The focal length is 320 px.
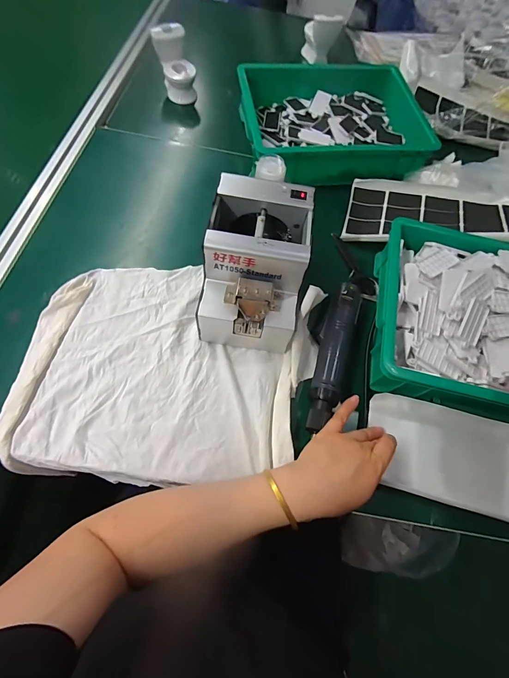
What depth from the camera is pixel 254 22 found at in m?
0.977

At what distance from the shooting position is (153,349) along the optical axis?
45.2cm

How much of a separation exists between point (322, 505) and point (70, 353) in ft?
1.209

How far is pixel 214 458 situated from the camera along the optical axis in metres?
0.402

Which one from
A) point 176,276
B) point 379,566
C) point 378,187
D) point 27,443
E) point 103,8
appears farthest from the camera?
point 103,8

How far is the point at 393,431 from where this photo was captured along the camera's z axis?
42.5 centimetres

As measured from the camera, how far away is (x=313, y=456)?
34.4cm

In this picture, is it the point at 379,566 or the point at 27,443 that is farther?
the point at 379,566

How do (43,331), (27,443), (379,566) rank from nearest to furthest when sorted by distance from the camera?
(27,443) → (43,331) → (379,566)

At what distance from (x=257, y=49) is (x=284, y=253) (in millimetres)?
1061

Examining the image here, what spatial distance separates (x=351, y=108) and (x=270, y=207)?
17.06 inches

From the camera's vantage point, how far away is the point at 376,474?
33.5 centimetres

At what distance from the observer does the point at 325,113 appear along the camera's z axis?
2.114ft

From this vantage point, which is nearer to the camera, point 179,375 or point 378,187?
point 179,375

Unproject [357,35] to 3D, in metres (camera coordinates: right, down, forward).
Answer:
(0.263, -0.775, 0.820)

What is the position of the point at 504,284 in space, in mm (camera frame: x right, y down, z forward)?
(339, -74, 437)

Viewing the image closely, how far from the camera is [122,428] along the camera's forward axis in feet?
1.327

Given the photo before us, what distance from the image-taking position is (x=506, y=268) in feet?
1.502

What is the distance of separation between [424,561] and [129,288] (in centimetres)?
79.0

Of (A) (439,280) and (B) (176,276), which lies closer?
(A) (439,280)

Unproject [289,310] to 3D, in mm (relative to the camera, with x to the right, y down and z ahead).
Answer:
(45, -36, 411)

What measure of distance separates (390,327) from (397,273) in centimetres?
8.8

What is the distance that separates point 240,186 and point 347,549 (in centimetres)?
85.5
